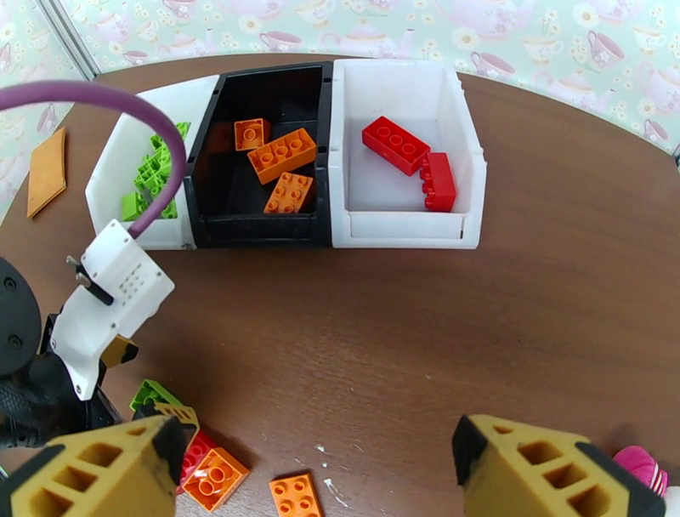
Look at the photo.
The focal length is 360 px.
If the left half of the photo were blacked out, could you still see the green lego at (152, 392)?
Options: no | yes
no
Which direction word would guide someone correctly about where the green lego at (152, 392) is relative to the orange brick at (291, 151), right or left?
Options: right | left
left
